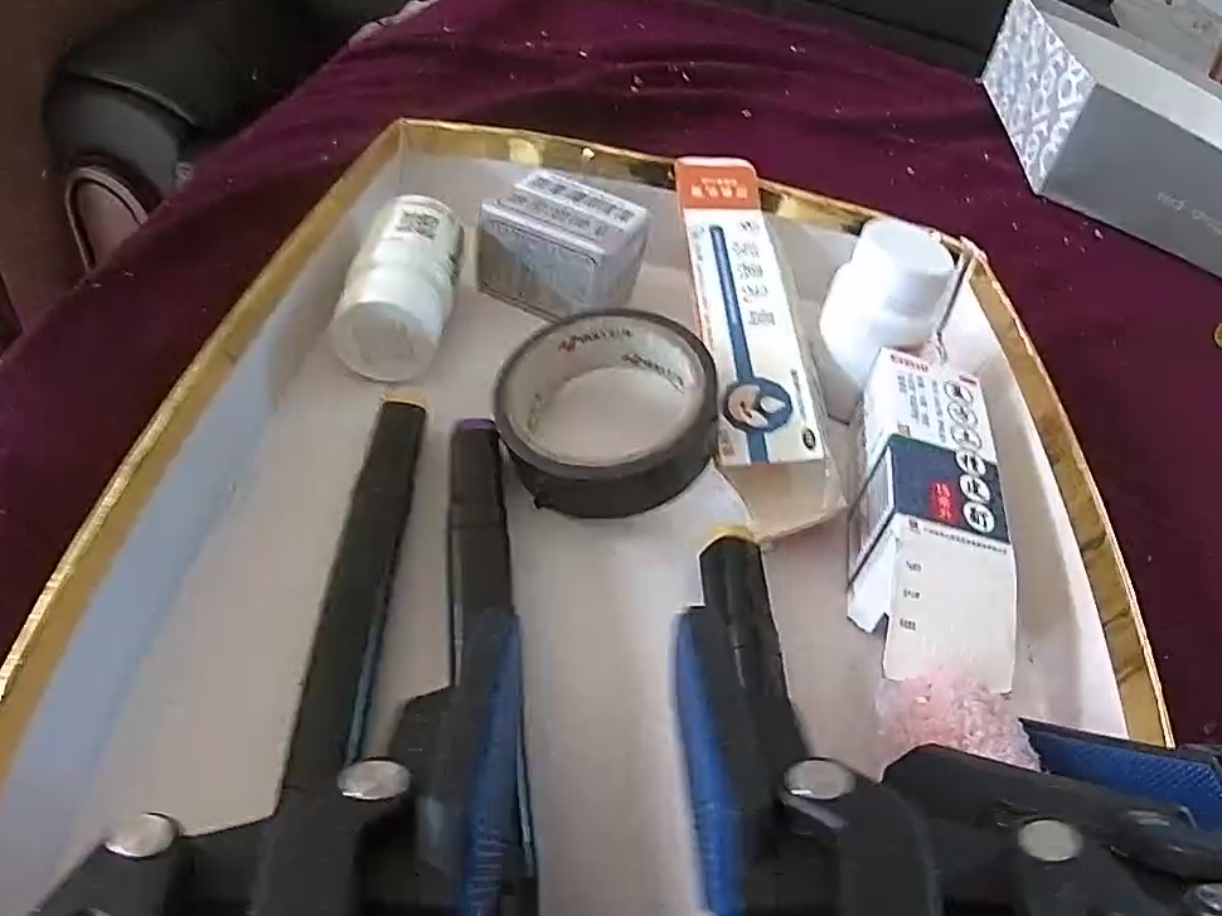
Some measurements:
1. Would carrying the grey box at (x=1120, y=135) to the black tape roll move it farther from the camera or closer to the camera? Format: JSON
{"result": "closer"}
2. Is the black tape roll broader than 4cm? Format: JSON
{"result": true}
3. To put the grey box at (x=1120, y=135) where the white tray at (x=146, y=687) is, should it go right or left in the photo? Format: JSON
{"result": "left"}
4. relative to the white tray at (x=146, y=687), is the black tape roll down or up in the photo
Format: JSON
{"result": "up"}
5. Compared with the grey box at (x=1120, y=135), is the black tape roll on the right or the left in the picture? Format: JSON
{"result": "left"}
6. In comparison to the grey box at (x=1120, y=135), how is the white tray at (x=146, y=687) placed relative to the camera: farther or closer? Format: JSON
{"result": "closer"}
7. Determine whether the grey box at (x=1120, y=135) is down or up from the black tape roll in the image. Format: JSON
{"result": "up"}
